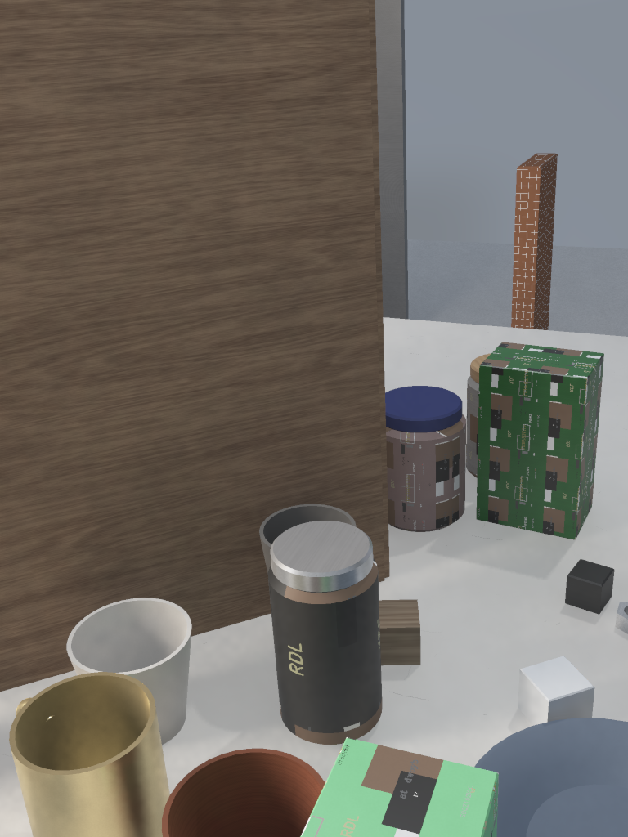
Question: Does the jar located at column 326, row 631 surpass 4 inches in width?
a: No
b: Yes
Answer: a

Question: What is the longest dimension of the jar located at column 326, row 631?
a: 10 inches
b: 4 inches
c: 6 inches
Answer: c

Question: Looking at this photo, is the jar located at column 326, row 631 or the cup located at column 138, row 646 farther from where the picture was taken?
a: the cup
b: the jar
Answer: a

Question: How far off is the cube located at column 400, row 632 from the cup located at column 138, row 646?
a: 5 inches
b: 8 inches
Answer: b

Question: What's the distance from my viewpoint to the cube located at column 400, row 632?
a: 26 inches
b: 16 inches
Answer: a

